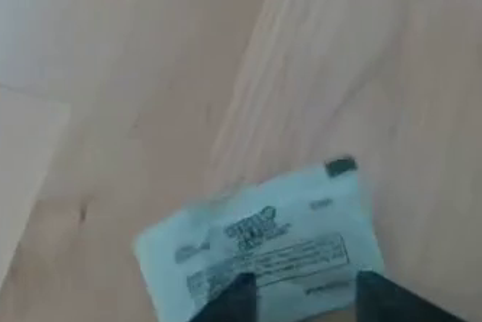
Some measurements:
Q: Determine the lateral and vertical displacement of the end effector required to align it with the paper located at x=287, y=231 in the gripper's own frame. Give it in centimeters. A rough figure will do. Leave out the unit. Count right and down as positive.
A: 0, -1
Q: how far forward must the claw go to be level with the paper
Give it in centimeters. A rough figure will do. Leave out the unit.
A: 1
